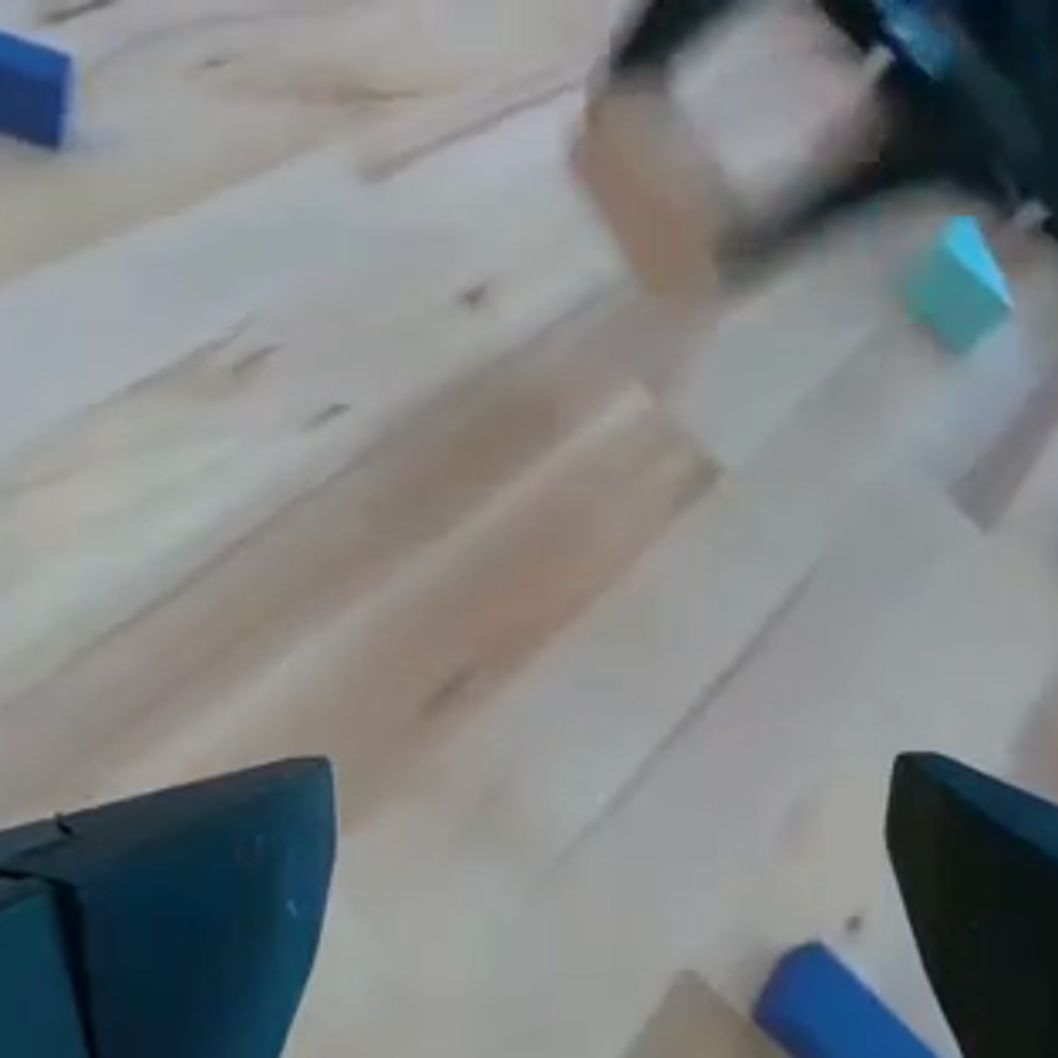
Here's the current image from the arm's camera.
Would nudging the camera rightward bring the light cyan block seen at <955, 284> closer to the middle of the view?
Yes

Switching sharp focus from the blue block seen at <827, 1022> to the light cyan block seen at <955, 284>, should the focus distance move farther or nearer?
Farther

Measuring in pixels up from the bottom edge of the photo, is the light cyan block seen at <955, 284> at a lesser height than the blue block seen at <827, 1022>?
No

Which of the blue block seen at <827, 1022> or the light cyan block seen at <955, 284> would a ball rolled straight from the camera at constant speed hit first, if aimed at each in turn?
The blue block

